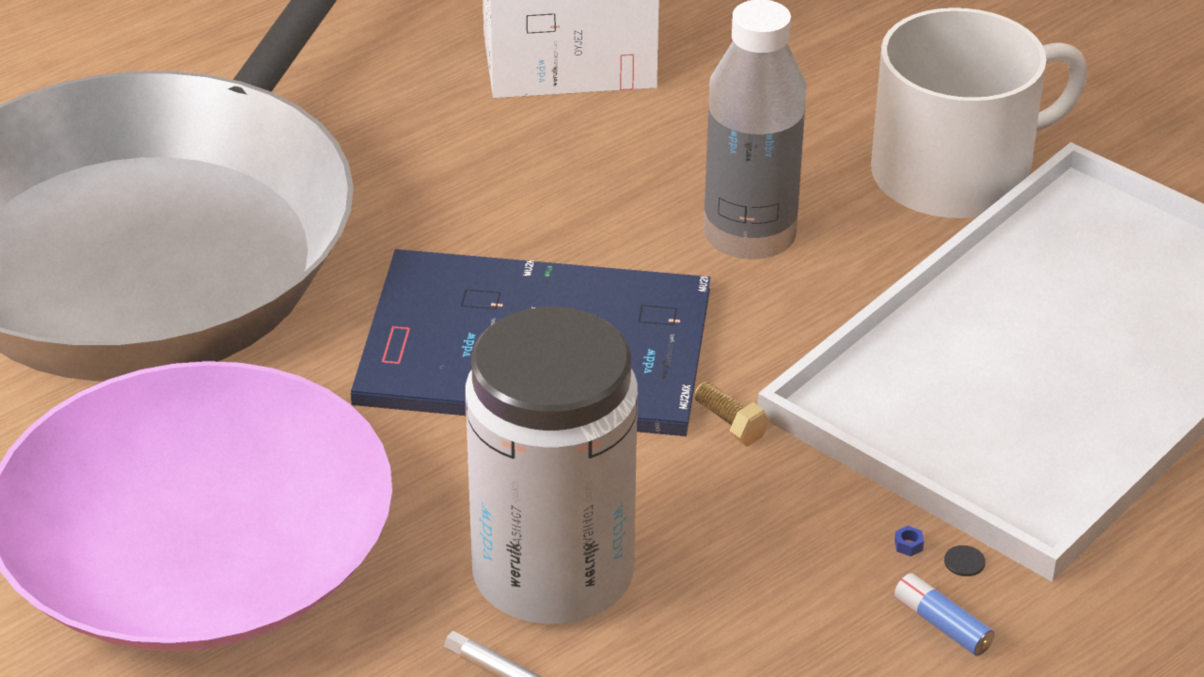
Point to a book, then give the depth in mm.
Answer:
(484,290), 1392 mm

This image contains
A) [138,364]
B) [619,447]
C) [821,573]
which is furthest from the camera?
[138,364]

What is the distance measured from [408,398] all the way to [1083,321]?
1.180 feet

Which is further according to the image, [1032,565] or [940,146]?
[940,146]

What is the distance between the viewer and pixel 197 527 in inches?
49.68

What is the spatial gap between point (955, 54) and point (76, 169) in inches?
19.81

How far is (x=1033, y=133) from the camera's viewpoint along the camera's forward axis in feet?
4.758

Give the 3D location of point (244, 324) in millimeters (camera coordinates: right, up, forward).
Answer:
(-182, 7, 1333)

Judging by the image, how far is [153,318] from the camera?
138.1 centimetres

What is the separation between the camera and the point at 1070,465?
1.299 m

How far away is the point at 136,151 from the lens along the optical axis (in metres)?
1.488

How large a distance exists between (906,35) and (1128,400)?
261 millimetres

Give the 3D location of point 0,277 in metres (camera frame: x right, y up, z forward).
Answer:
(-0.323, 0.033, 1.406)

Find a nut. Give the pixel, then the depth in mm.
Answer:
[910,536], 1262 mm

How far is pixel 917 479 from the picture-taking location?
127.4 cm

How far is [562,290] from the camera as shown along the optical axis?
4.569 feet

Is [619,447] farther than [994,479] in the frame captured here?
No

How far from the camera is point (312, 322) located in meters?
1.385

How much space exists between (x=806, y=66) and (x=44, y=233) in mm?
461
